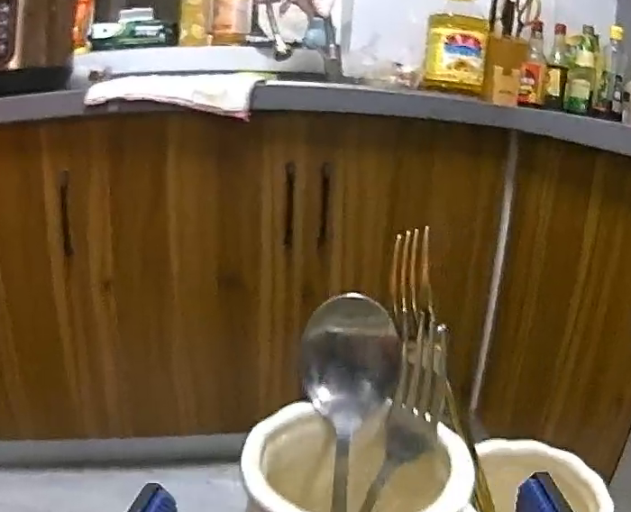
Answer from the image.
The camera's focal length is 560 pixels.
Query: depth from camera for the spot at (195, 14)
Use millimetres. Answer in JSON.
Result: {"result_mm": 1380}
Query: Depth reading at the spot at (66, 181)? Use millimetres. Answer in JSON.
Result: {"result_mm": 901}
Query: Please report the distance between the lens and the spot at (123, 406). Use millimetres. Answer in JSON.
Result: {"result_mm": 1051}
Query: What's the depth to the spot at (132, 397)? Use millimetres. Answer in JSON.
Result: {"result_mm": 1050}
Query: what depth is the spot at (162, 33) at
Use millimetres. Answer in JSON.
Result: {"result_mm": 1390}
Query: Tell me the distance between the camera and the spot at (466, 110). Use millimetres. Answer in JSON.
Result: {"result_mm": 973}
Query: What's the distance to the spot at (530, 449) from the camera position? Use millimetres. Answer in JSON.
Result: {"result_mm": 251}
